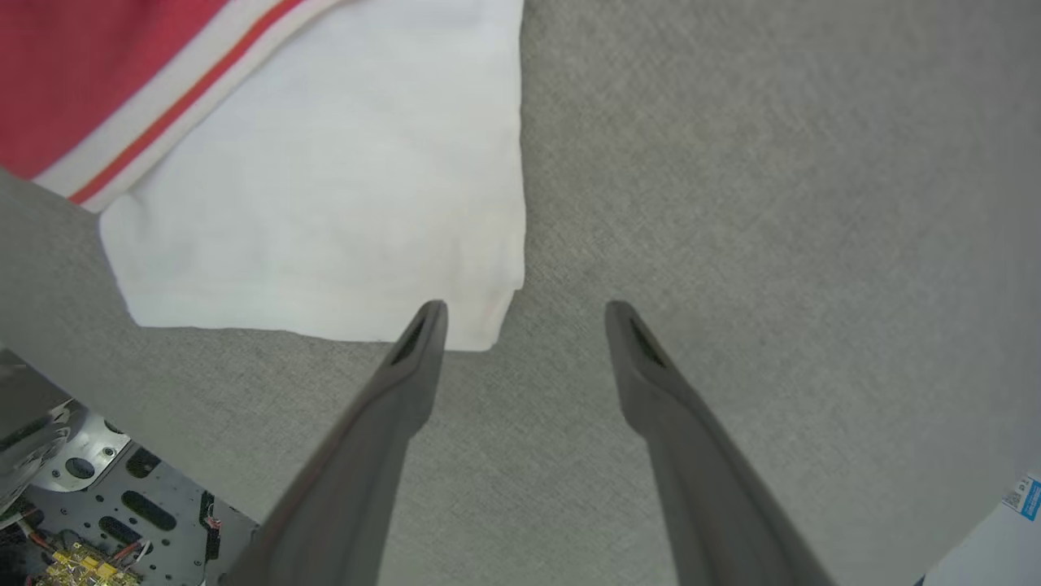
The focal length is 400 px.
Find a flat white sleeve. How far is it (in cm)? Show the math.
Position in the image: (325, 204)
Endpoints: (145, 175), (521, 175)
Apparent span = 521 − 145 = 376 px
Physical span ≈ 12.5 cm
Depth = focal length × physical span ÷ apparent span = 400 × 12.5 ÷ 376 = 13.3 cm
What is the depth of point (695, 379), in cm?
16.8
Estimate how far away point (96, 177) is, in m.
0.12
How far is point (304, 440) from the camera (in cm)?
16.0
